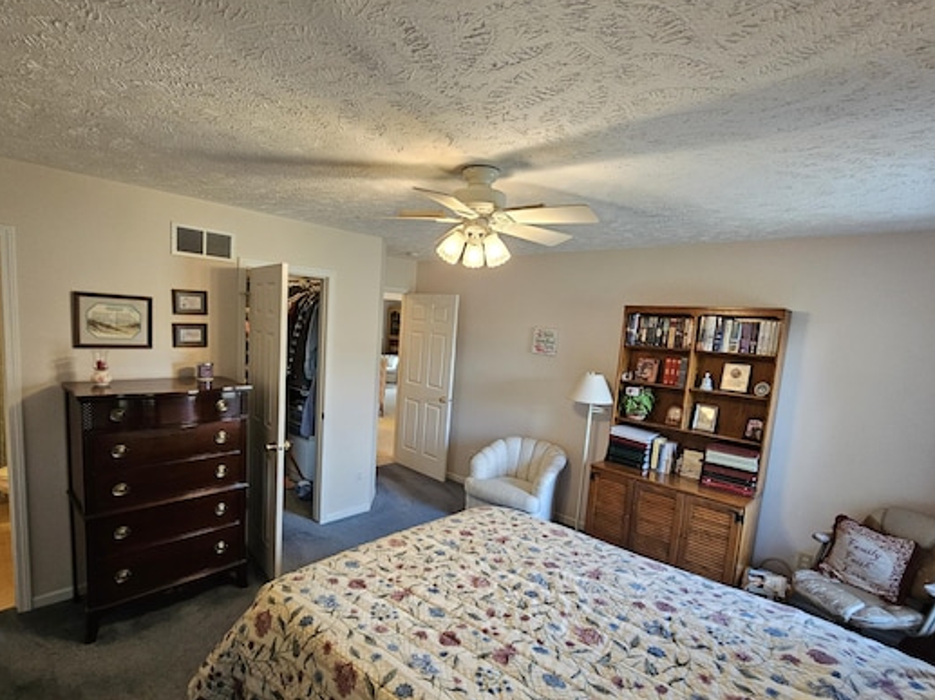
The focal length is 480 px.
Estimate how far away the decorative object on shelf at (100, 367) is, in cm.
258.8
